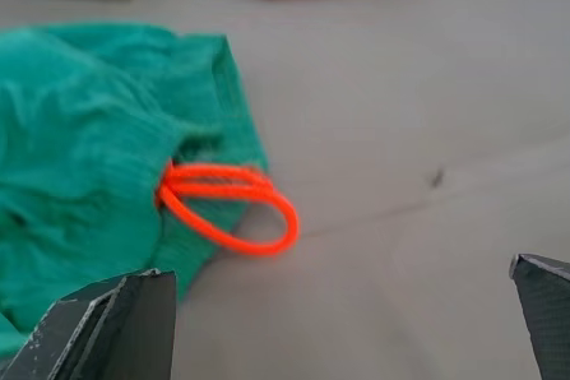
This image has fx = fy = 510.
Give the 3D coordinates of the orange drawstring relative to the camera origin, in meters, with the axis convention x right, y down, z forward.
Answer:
(-0.030, -0.032, 0.215)
